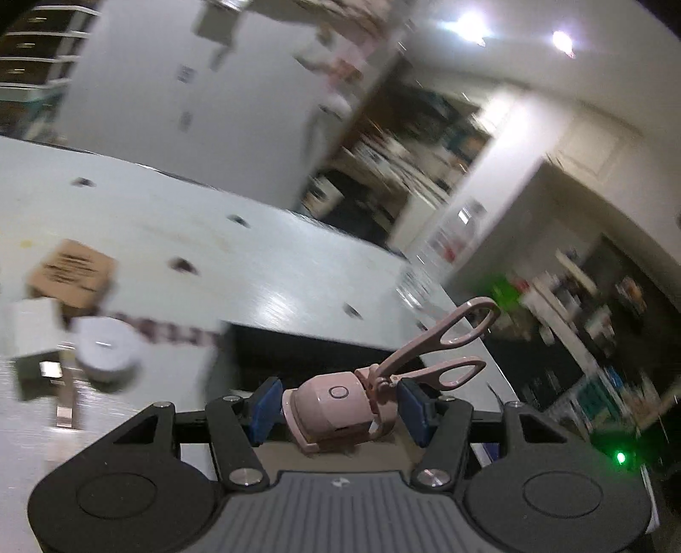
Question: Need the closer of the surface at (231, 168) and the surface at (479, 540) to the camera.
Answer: The surface at (479, 540)

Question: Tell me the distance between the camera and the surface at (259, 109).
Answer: 0.99 m

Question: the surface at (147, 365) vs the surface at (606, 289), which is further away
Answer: The surface at (606, 289)

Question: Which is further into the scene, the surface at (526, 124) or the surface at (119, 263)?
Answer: The surface at (526, 124)

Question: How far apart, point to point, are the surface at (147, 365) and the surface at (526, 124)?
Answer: 2.22 m

